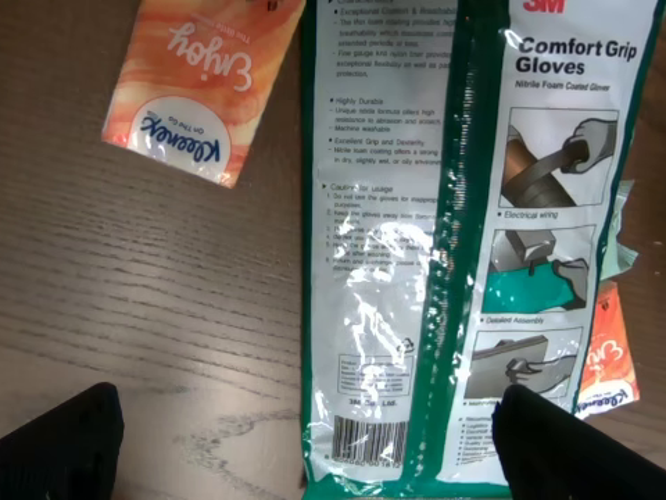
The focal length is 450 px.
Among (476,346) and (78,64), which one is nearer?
(78,64)

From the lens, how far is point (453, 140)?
17.8cm

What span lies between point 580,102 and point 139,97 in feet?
0.55

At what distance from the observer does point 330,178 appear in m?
0.18

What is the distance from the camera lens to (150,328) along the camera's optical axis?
208 millimetres

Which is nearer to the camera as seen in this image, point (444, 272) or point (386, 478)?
point (444, 272)

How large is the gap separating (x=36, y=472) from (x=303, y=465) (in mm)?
204

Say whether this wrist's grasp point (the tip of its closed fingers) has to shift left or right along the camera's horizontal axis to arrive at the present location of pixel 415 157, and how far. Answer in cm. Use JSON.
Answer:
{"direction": "right", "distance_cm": 3.9}

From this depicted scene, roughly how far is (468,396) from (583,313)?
6.4cm

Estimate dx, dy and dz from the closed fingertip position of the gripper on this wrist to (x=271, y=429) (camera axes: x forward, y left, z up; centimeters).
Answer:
(14.4, 2.6, -6.2)

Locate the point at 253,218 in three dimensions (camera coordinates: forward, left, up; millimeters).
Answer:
(204, 37, 14)

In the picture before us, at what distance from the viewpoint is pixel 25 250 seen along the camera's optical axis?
0.19 metres

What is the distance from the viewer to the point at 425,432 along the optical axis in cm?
22.2

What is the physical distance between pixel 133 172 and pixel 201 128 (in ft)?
0.15

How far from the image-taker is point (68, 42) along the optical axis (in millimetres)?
167

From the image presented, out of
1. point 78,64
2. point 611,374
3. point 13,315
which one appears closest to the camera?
point 78,64

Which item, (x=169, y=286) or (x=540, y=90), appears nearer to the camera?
(x=540, y=90)

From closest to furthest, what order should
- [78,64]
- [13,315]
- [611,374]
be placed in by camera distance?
[78,64] < [13,315] < [611,374]

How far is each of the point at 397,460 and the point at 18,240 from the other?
205 mm

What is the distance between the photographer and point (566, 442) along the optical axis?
0.07m

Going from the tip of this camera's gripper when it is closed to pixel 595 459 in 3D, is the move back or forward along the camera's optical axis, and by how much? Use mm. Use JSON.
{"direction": "back", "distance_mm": 29}

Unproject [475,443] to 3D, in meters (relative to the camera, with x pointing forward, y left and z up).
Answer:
(0.227, -0.070, -0.096)

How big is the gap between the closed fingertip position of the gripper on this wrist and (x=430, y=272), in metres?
0.11

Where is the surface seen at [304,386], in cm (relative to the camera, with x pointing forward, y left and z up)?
(22.1, 1.4, -6.7)

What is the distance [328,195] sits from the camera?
18.5cm

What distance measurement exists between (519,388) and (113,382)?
0.19 meters

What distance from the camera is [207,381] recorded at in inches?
8.77
